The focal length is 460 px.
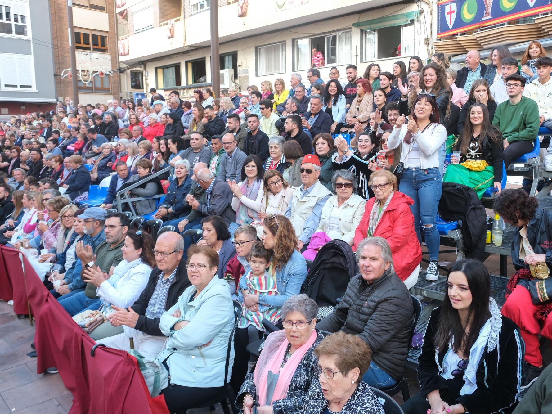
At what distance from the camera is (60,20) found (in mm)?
31487

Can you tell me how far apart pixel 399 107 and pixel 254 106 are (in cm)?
455

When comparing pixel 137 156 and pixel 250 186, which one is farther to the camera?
pixel 137 156

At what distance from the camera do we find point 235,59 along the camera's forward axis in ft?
69.5

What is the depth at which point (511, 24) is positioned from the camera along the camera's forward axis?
11015 millimetres

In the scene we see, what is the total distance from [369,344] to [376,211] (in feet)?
5.67

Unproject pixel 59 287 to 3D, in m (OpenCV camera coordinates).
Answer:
(-2.64, 0.98, 5.71)

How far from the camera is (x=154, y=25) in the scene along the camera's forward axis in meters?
24.8

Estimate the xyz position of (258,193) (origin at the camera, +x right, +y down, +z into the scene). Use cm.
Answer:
(-24, -18, 637)

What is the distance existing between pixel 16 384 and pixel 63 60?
31.7m

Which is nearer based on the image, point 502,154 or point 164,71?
point 502,154

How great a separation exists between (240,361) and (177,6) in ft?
81.7

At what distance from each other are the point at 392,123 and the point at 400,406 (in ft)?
14.3

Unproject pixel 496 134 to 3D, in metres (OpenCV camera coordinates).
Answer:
(2.51, -0.82, 5.19)

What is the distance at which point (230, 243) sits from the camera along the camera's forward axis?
5.21 metres

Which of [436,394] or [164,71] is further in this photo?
[164,71]

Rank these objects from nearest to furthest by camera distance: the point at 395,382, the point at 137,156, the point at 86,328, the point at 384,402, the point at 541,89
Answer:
the point at 384,402
the point at 395,382
the point at 86,328
the point at 541,89
the point at 137,156

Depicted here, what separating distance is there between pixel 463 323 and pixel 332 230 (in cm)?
234

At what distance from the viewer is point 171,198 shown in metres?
7.67

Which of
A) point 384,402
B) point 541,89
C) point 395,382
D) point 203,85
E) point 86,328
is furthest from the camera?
point 203,85

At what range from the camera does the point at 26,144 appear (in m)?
16.7

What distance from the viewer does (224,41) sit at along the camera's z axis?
2119 cm

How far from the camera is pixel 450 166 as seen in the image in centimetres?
551
